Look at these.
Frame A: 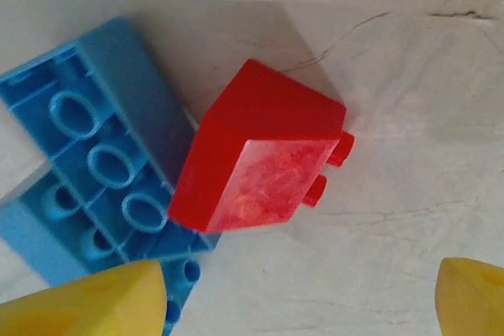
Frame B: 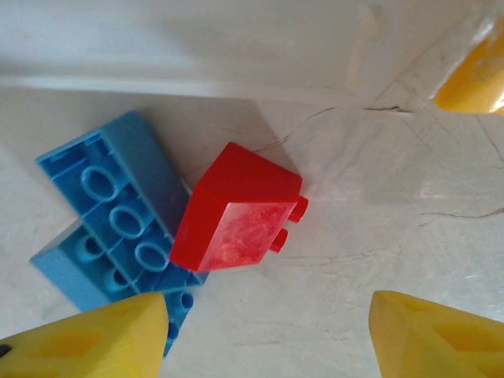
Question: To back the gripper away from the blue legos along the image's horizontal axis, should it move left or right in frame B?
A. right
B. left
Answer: A.

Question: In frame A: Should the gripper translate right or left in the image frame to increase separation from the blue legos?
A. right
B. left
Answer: A.

